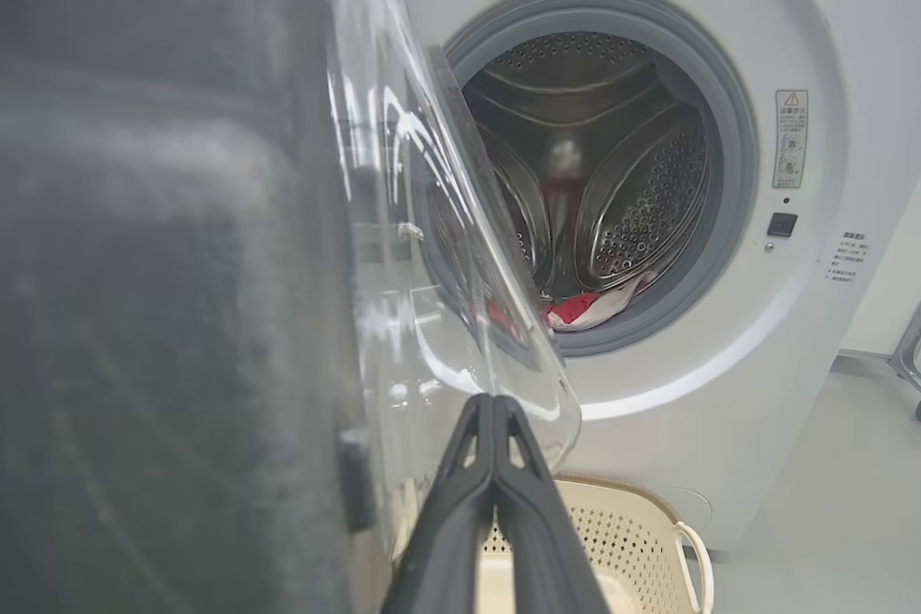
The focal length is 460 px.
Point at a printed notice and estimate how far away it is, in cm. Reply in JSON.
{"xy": [788, 99], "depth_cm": 34.9}
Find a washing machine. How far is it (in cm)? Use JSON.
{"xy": [730, 120], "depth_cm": 36.2}
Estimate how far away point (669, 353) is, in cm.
47.9
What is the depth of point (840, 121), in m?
0.348
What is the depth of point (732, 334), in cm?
45.3
